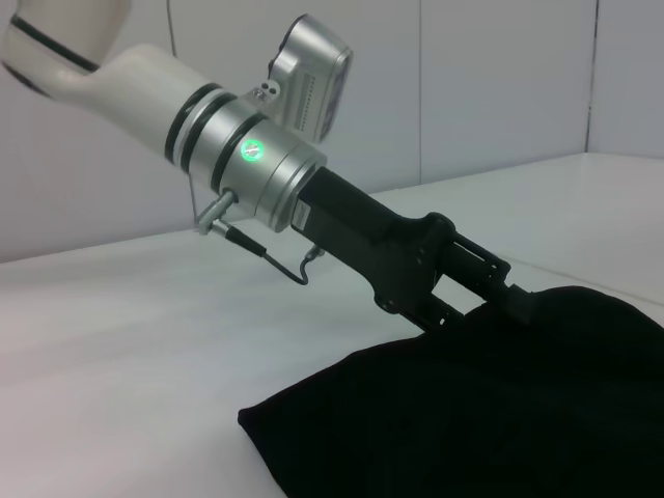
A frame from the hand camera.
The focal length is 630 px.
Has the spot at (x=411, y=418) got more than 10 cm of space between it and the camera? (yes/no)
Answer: yes
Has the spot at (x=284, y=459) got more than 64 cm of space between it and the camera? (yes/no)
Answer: no
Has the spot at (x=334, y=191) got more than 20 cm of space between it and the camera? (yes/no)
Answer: yes
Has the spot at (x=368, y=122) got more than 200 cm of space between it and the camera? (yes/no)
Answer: no
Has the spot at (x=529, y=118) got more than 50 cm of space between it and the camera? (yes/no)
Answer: yes
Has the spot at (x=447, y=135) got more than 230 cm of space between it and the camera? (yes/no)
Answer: no
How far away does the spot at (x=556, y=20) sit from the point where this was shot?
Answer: 109.9 cm
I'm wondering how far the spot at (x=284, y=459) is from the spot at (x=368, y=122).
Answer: 68.8 cm
